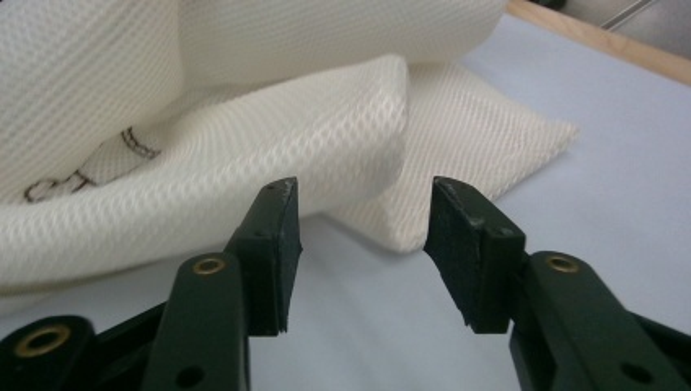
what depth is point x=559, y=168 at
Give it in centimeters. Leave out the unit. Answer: 21.8
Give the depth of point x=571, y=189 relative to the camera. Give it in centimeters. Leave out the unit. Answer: 20.9
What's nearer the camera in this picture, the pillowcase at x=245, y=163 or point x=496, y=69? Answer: pillowcase at x=245, y=163
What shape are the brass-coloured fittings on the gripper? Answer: They are round rings with a hole in the middle.
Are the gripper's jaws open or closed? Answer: Open
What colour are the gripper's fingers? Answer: Black
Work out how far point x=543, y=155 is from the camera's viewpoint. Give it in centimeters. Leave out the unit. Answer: 22.1
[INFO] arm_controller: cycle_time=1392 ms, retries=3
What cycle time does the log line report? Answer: The log line reports a cycle time of 1392 ms.
